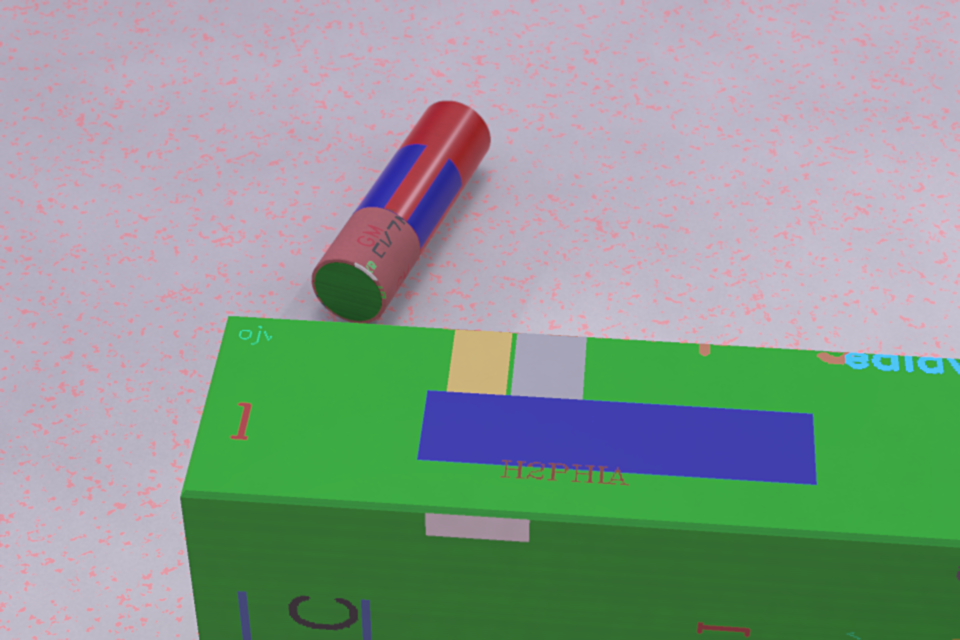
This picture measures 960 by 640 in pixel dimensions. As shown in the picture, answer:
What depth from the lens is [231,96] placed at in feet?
1.730

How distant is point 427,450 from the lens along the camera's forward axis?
1.022ft

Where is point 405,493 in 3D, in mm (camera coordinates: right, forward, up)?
(-11, 305, -26)

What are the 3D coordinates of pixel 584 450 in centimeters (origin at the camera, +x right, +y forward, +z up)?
(1.6, 31.2, -2.0)

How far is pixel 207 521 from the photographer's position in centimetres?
30.8

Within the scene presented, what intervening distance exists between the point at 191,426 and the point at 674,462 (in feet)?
0.513

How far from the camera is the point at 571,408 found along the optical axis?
31.8 cm

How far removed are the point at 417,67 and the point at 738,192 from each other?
0.095m

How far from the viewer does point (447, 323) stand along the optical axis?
18.19 inches

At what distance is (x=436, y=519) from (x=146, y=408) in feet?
0.501

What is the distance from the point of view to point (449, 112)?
0.491m

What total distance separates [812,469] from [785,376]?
0.021 m

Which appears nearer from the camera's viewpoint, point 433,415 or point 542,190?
point 433,415

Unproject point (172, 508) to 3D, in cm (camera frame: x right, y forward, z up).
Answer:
(-6.3, 41.9, -3.9)

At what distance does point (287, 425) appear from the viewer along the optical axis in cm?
31.5

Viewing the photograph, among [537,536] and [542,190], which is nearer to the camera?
[537,536]

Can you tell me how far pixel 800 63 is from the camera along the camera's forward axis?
1.770ft

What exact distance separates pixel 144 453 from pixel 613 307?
11.1 cm

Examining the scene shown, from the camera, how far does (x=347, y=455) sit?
31.1 cm

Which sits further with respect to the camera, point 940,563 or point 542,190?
point 542,190

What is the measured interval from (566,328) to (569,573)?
15.6 cm
